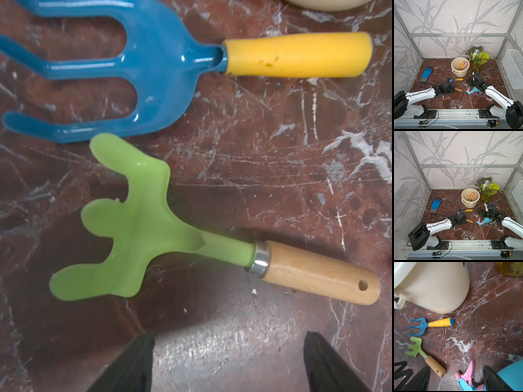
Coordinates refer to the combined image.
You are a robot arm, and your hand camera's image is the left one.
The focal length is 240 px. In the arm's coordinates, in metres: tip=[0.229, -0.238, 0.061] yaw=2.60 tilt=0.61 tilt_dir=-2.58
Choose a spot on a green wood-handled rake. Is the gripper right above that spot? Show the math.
Green wood-handled rake: pixel (146, 235)
Going straight down, the gripper lands at: (202, 305)
Error right in the image ≈ -0.031 m
Error up in the image ≈ 0.041 m
Image right, in the arm's axes = (cos(yaw), sin(yaw)) = (cos(2.60), sin(2.60)) = (-0.857, 0.516)
Image up, in the arm's axes = (-sin(yaw), cos(yaw)) = (-0.516, -0.857)
Move = error right * image right + error up * image up = -0.031 * (-0.857, 0.516) + 0.041 * (-0.516, -0.857) = (0.005, -0.051) m
Goal = tip + move = (0.229, -0.238) + (0.005, -0.051) = (0.234, -0.289) m
Distance to move = sqrt(0.005^2 + (-0.051)^2) = 0.051 m
Lined up (within 0.02 m)? 0.051 >= 0.02, so no
